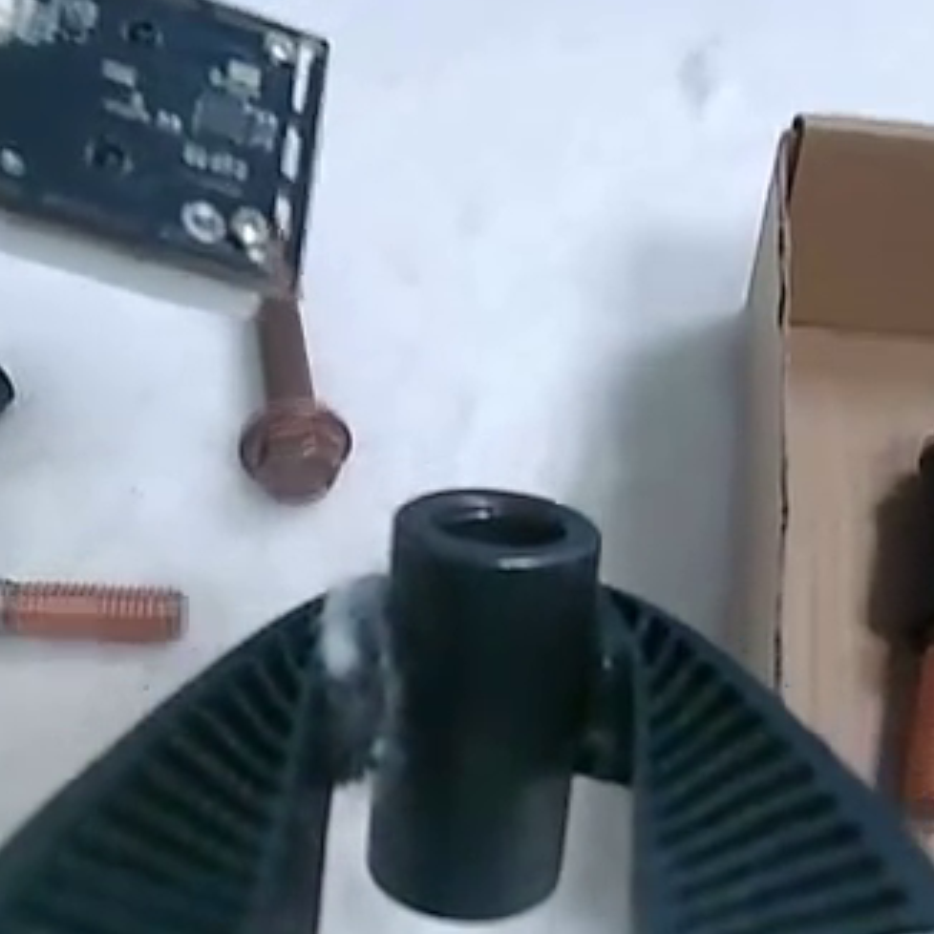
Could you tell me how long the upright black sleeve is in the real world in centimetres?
4.1 cm

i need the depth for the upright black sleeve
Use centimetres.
11.9 cm

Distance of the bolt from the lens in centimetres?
23.8 cm

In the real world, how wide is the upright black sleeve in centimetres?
2.0 cm

